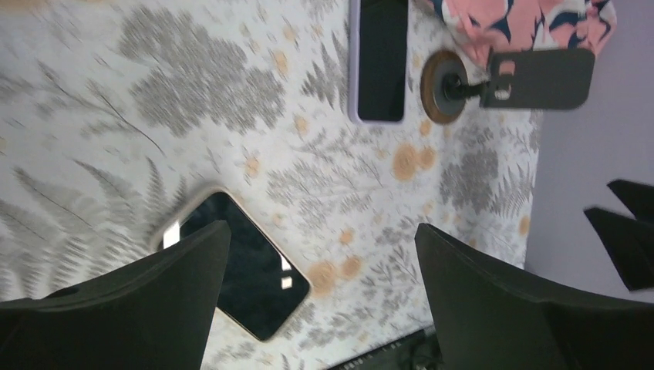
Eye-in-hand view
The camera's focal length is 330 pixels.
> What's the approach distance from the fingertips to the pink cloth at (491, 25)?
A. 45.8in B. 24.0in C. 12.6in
C
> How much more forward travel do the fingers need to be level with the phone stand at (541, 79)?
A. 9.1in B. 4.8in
A
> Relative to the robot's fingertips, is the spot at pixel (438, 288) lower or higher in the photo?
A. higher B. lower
B
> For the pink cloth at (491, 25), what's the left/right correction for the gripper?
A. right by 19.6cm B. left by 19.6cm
A
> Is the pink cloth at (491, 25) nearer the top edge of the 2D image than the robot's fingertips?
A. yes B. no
A
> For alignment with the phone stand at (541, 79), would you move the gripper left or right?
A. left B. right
B
